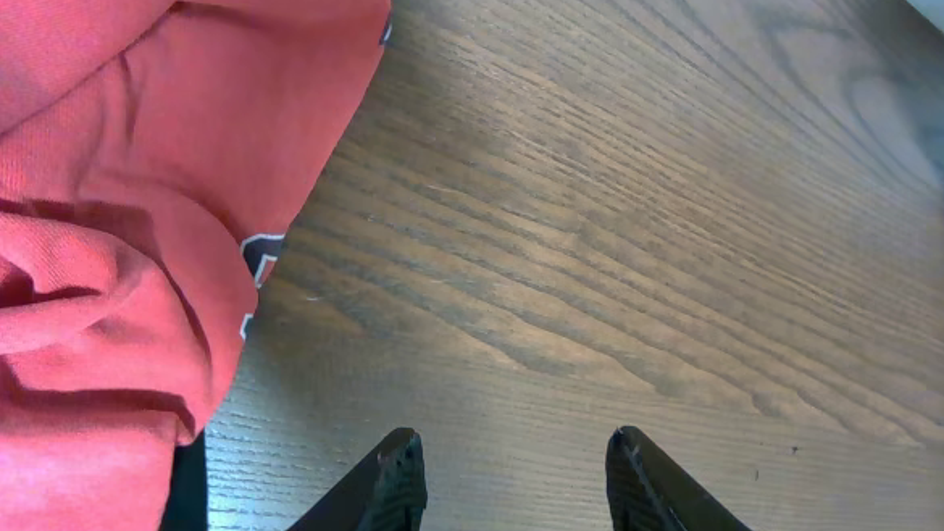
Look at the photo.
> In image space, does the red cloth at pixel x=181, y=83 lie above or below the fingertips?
above
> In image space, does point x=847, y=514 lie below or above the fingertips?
below
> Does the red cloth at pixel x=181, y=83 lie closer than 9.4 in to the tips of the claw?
yes
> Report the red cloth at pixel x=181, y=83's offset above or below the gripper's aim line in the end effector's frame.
2.1 in up
